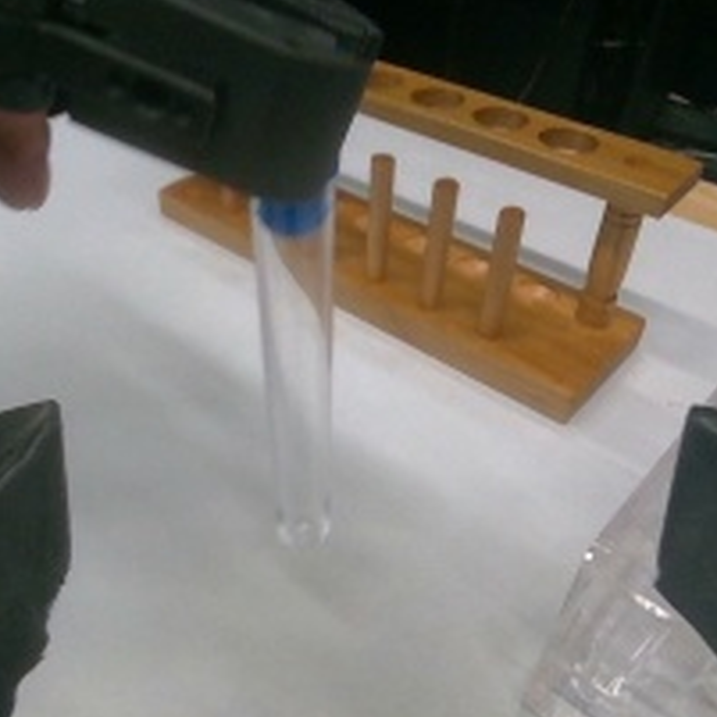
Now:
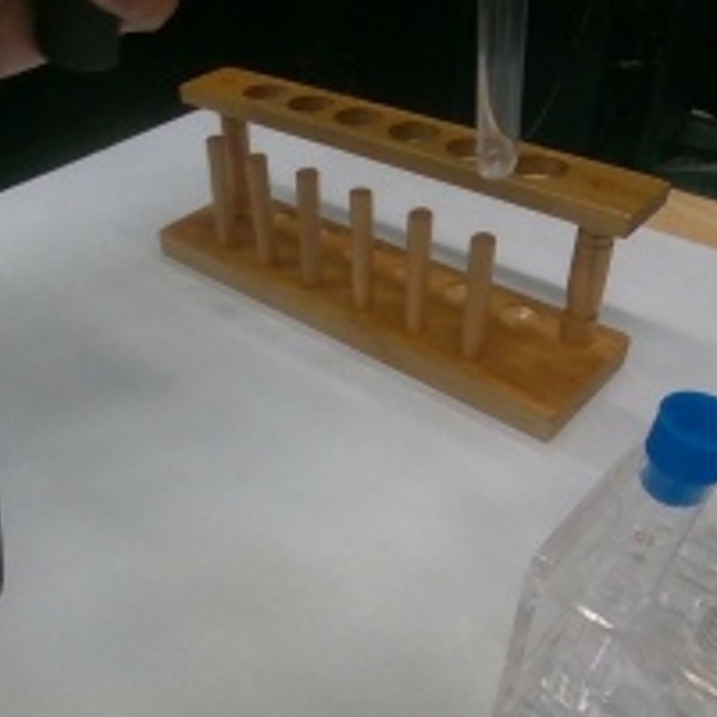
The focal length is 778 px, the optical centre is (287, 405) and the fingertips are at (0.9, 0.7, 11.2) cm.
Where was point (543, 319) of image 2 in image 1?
[560, 298]
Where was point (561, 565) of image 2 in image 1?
[617, 554]
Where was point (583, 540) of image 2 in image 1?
[636, 530]
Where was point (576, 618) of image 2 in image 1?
[621, 607]
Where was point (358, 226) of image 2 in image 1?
[377, 194]
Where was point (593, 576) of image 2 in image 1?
[647, 566]
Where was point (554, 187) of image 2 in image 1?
[586, 162]
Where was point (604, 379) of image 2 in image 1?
[619, 362]
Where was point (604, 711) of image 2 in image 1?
[633, 698]
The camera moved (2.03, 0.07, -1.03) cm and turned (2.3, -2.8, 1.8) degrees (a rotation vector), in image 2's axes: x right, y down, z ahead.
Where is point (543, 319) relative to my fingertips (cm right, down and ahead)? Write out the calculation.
In image 1: (560, 298)
Lens distortion: small
Without the rotation = (560, 298) rotated by (-2.3, 2.8, -1.8) degrees = (599, 319)
Shift in x = 599 - 543 = 56 px
Pixels from centre = 599 - 287 = 312 px
Depth = (focal length × move right - pixels from centre × move ahead) / shift = (778 × 2.03 - 312 × (-1.03)) / 56 = (1579.34 - (-321.36)) / 56 = 1900.7 / 56 = 33.9 cm
Right of the camera = (x - centre x) × depth / focal length = (543 - 287) × 33.9 / 778 = 11.2 cm
Down from the camera = (y - centre y) × depth / focal length = (319 - 405) × 33.9 / 778 = -3.7 cm
From the fingertips = (right, down, depth) - fingertips = (11.2, -3.7, 33.9) - (0.9, 0.7, 11.2) = (10.3, -4.4, 22.7) cm
Would closing now pinch that exact spot? no
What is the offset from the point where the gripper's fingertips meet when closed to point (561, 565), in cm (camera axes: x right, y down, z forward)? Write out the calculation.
In image 1: (617, 554)
Lens distortion: small
Without the rotation = (617, 554) rotated by (-2.3, 2.8, -1.8) degrees = (671, 579)
Shift in x = 671 - 561 = 110 px
Pixels from centre = 671 - 287 = 384 px
Depth = (focal length × move right - pixels from centre × move ahead) / shift = (778 × 2.03 - 384 × (-1.03)) / 110 = (1579.34 - (-395.52)) / 110 = 1974.86 / 110 = 18.0 cm
Right of the camera = (x - centre x) × depth / focal length = (561 - 287) × 18.0 / 778 = 6.3 cm
Down from the camera = (y - centre y) × depth / focal length = (565 - 405) × 18.0 / 778 = 3.7 cm
From the fingertips = (right, down, depth) - fingertips = (6.3, 3.7, 18.0) - (0.9, 0.7, 11.2) = (5.4, 3.0, 6.8) cm
Would closing now pinch that exact spot? no
